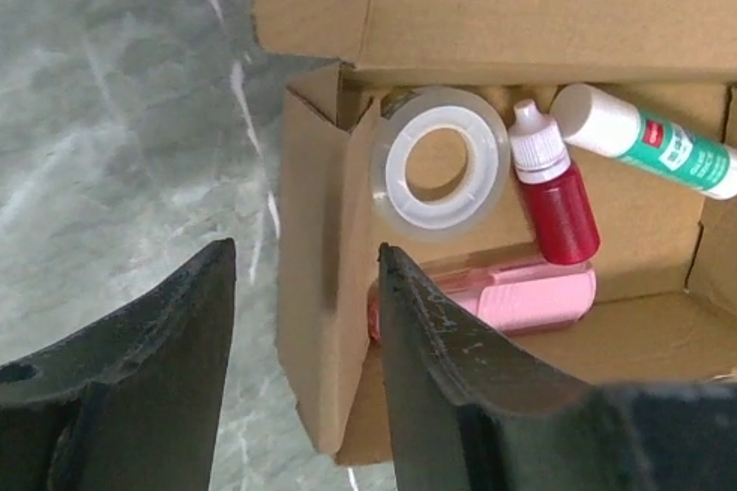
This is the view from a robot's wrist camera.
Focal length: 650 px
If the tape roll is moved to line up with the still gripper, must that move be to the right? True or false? False.
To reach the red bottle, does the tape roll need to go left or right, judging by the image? Right.
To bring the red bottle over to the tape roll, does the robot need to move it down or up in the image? Up.
